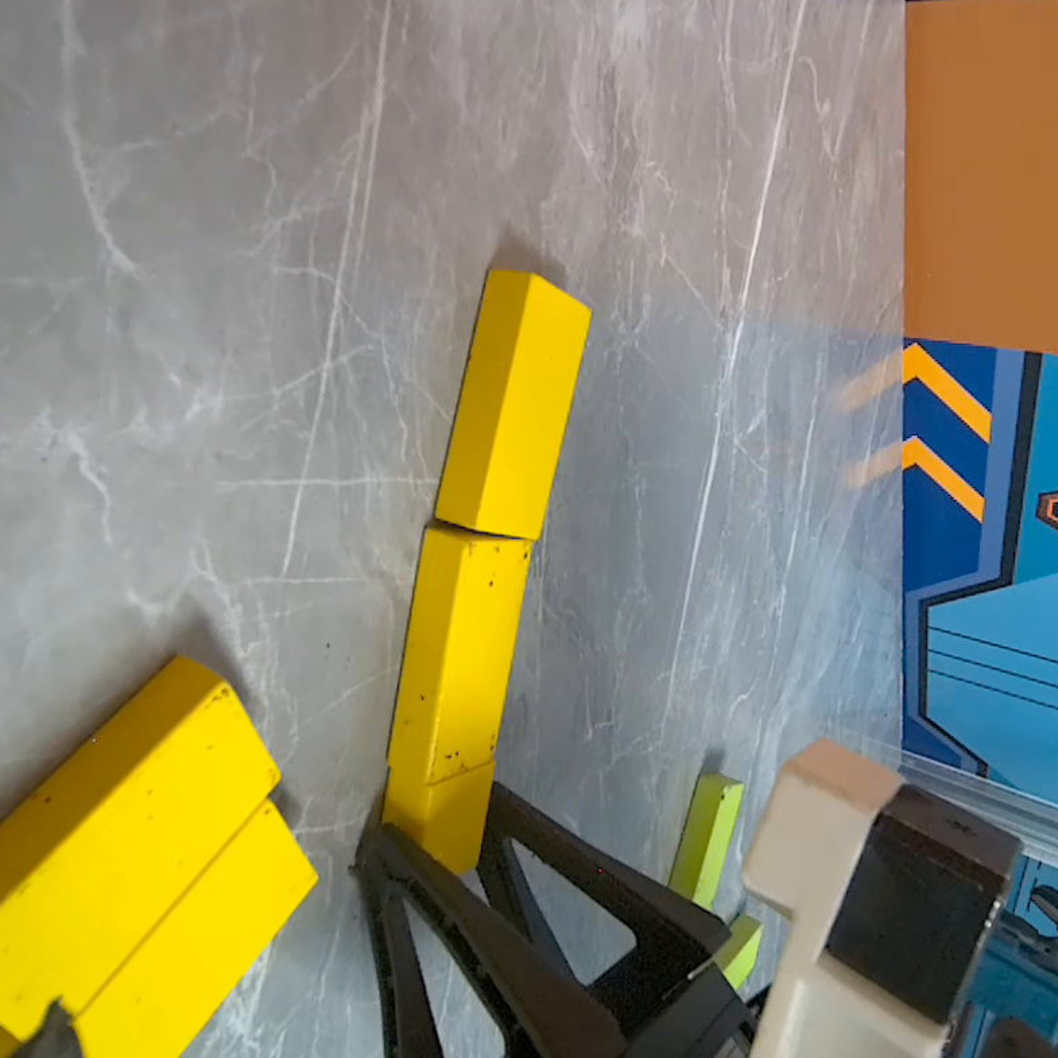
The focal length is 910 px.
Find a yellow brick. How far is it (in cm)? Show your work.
Position in the image: (518, 390)
Edges: (461, 393), (568, 417)
Size in the image = sqrt((568 - 461)^2 + (417 - 393)^2) = 110 px
Physical size ≈ 2.9 cm
Distance from the camera = focal length * physical size / size in the image = 910 * 2.9 / 110 = 24.0 cm
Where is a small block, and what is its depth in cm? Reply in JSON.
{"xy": [194, 957], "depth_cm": 17.7}
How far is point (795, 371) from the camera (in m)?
0.421
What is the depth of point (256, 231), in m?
0.169
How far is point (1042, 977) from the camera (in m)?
0.176
